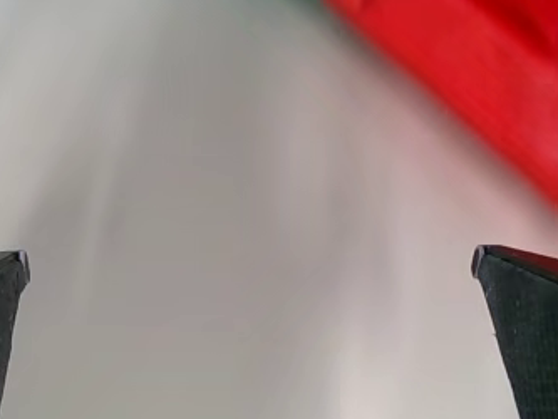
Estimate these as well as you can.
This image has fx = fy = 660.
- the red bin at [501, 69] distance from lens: 19 cm
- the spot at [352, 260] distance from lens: 20 cm
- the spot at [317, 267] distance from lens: 20 cm
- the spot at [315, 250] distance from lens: 20 cm
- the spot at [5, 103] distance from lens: 22 cm
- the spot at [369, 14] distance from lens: 20 cm
